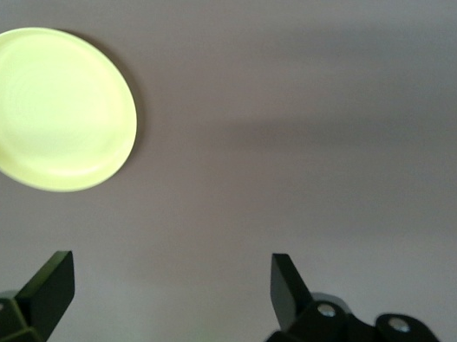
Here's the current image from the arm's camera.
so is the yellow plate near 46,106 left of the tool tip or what yep
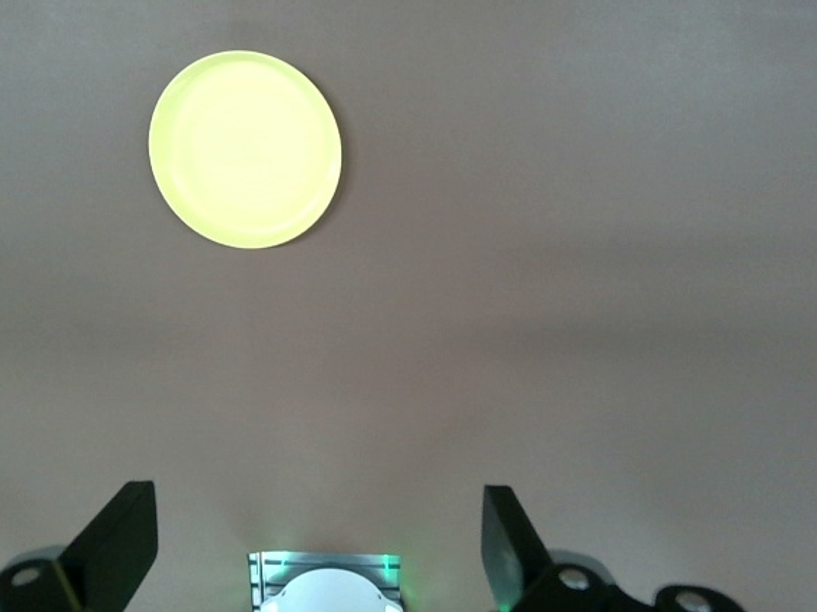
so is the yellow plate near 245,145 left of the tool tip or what yep
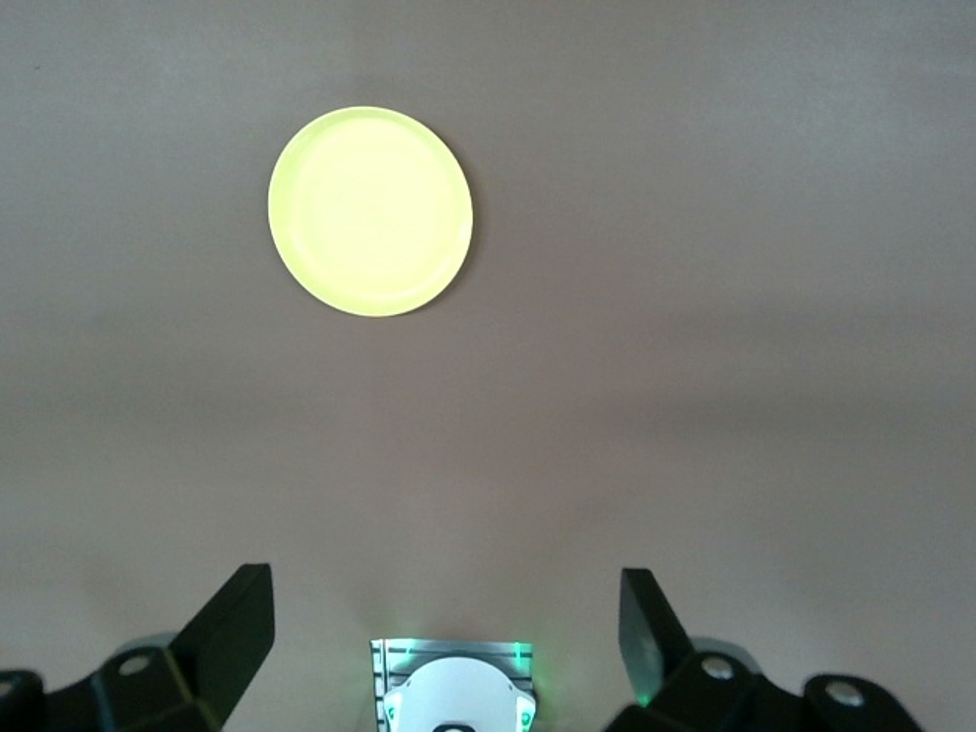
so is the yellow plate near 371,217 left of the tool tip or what yep
